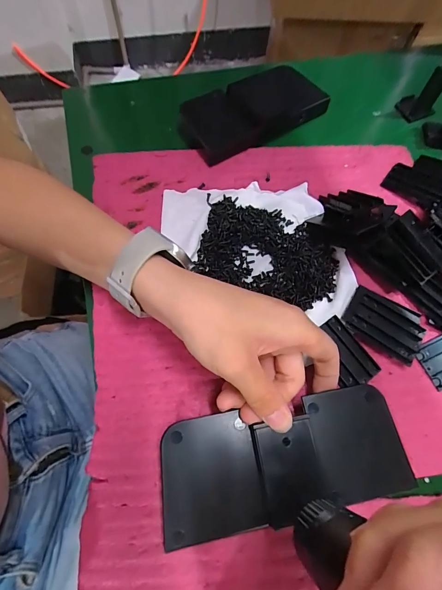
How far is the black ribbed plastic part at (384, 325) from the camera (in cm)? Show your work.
Opposite edges: (347, 305), (420, 343)
Real span ≈ 6.6 cm
Span in the image = √((420 - 347)² + (343 - 305)²) = 82 px
Focal length ≈ 320 px
Depth = focal length × real span / span in the image = 320 × 6.6 / 82 = 25.8 cm
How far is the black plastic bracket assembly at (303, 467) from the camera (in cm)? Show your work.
Opposite edges: (161, 491), (400, 439)
Real span ≈ 15.9 cm
Span in the image = √((400 - 161)² + (491 - 439)²) = 245 px
Depth = focal length × real span / span in the image = 320 × 15.9 / 245 = 20.8 cm
